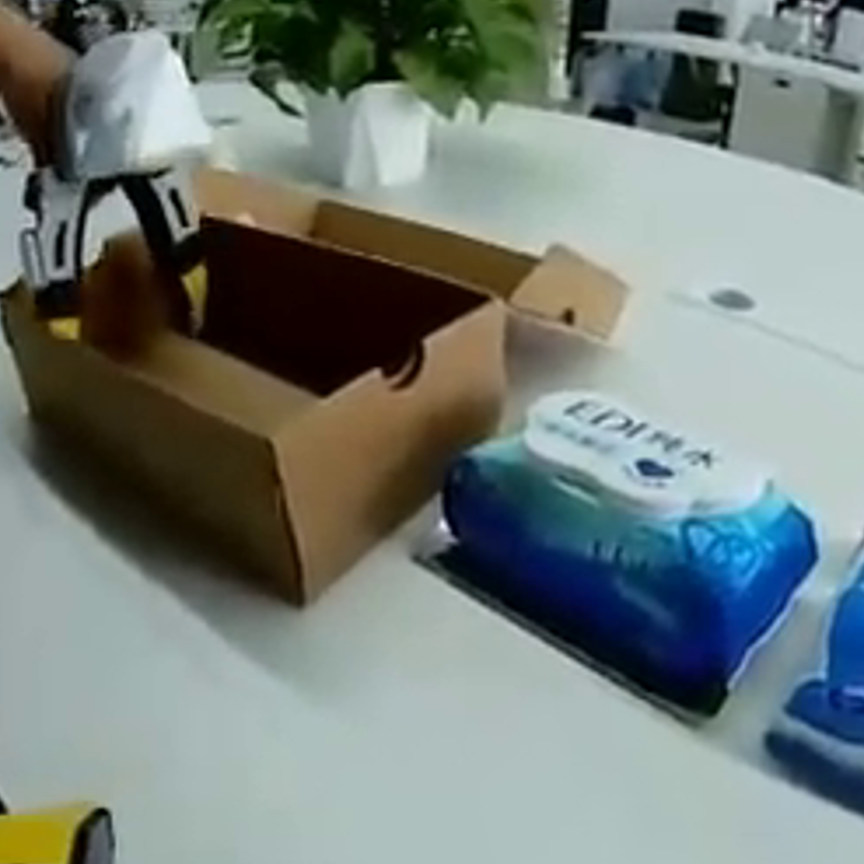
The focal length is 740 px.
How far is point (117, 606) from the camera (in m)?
0.301
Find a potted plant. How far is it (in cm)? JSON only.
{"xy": [390, 29], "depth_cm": 65.0}
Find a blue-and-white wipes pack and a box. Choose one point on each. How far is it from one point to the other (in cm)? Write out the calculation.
Blue-and-white wipes pack: at (620, 529), depth ≈ 27.9 cm
Box: at (302, 425), depth ≈ 26.5 cm
Offset across the image ≈ 12.5 cm
Depth offset = 27.9 - 26.5 = 1.4 cm
Straight-line distance = √(offset across the image² + depth offset²) = √(12.5² + 1.4²) = 12.6 cm
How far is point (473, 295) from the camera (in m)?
0.365
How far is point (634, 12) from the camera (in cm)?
476.2
